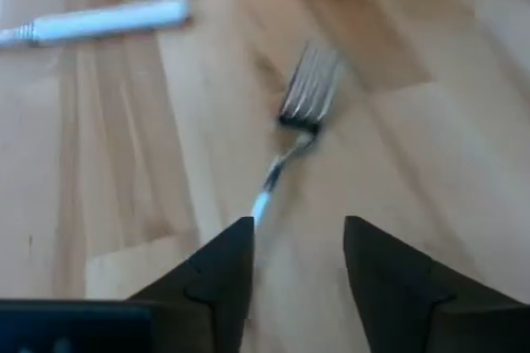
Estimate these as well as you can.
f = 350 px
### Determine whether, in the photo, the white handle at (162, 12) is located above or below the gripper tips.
In the photo, the white handle at (162, 12) is above the gripper tips.

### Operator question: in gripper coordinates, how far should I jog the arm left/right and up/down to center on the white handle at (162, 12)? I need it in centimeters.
Move 7.4 cm left and 7.5 cm up.

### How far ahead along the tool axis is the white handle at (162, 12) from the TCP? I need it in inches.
Still 4.7 in.

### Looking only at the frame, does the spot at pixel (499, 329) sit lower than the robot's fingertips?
Yes.

